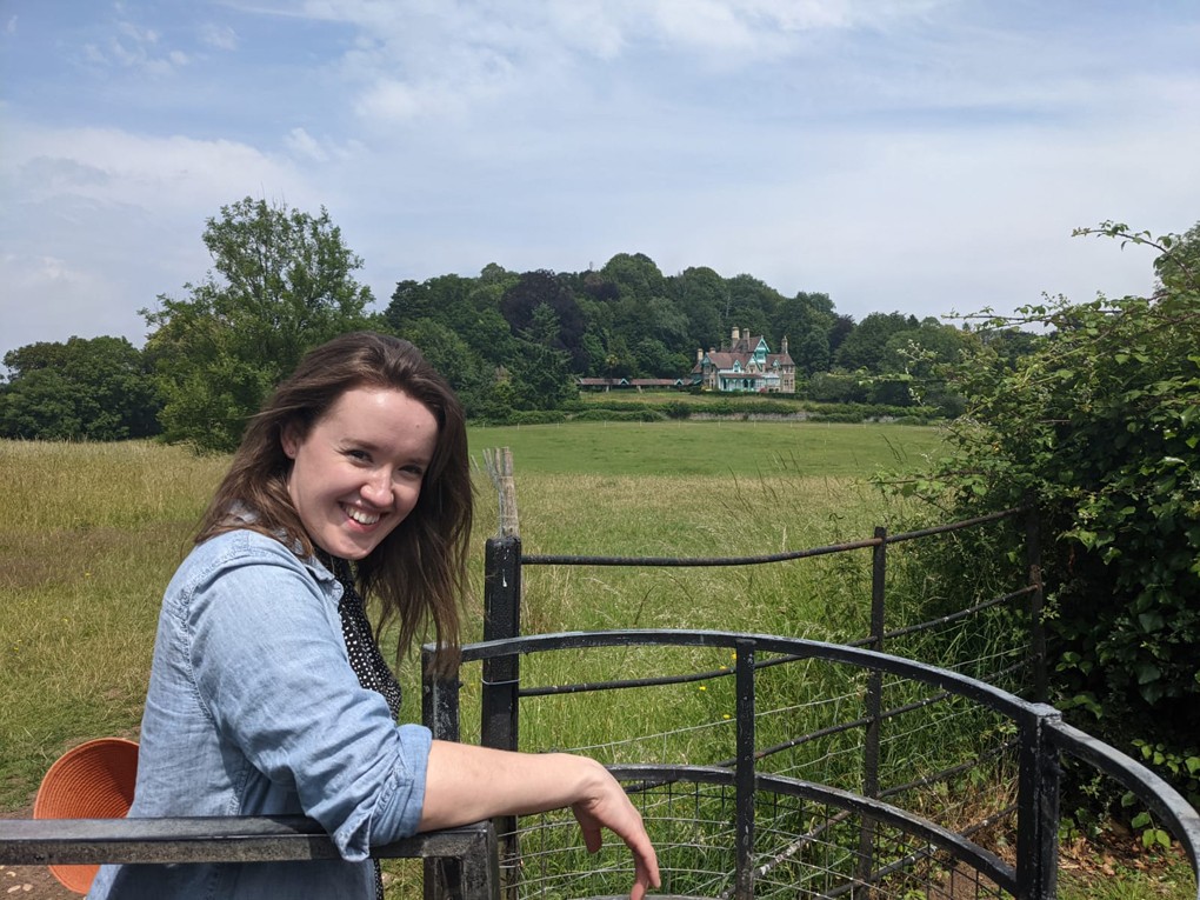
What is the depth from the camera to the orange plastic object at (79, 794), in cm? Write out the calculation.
Opposite edges: (134, 741), (61, 884)
Real span across the line of sight ≈ 27.6 cm
Span in pixels = √((134 − 61)² + (884 − 741)²) = 161 px
Focal length ≈ 910 px
Depth = focal length × real span / span in pixels = 910 × 27.6 / 161 = 156.0 cm
